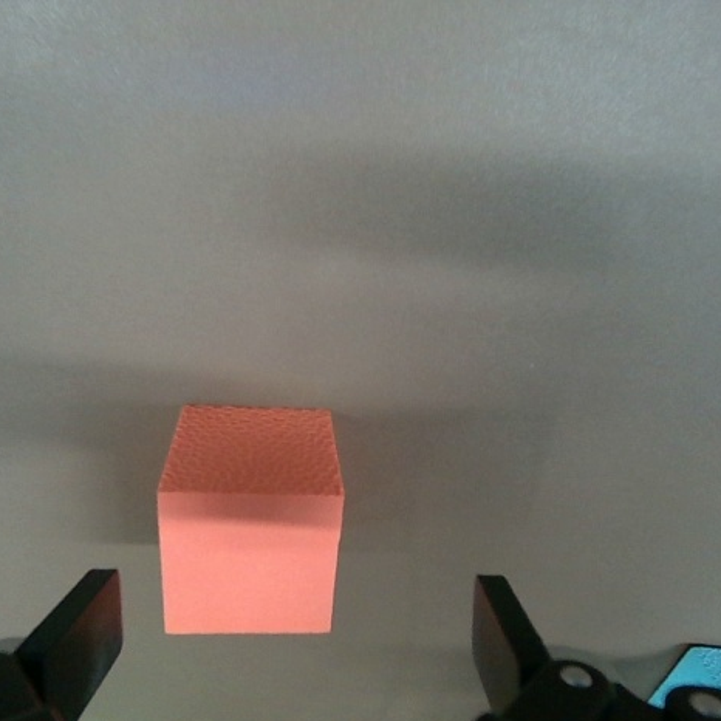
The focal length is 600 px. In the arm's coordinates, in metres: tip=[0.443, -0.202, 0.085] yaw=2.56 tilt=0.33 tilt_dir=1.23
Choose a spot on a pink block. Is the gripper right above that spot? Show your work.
Pink block: at (249, 486)
Spot straight below the gripper: (294, 522)
Gap right in the image ≈ -0.014 m
Gap up in the image ≈ 0.012 m
Image right, in the arm's axes = (cos(yaw), sin(yaw)) = (cos(2.56), sin(2.56)) = (-0.836, 0.549)
Image up, in the arm's axes = (-sin(yaw), cos(yaw)) = (-0.549, -0.836)
Move = gap right × image right + gap up × image up = -0.014 × (-0.836, 0.549) + 0.012 × (-0.549, -0.836) = (0.005, -0.018) m
New position = tip + move = (0.443, -0.202) + (0.005, -0.018) = (0.448, -0.220) m
Length of the move = √(0.005² + (-0.018)²) = 0.019 m
Lined up (within 0.02 m)? 0.019 < 0.02, so yes
